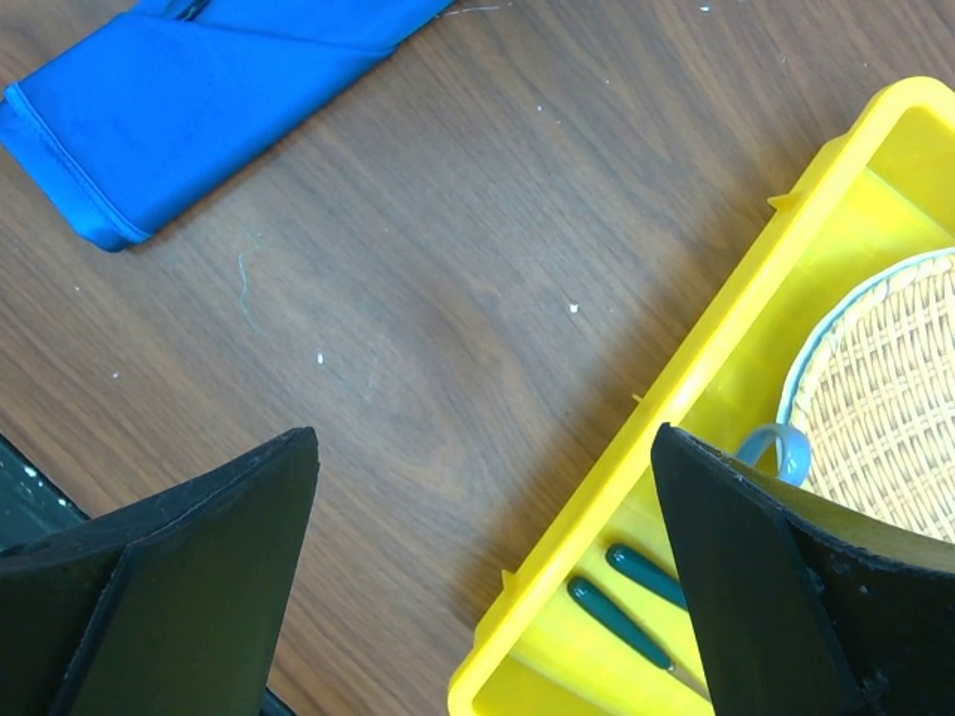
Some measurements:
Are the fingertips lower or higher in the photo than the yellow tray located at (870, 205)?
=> Lower.
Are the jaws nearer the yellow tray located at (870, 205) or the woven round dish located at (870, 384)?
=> The woven round dish.
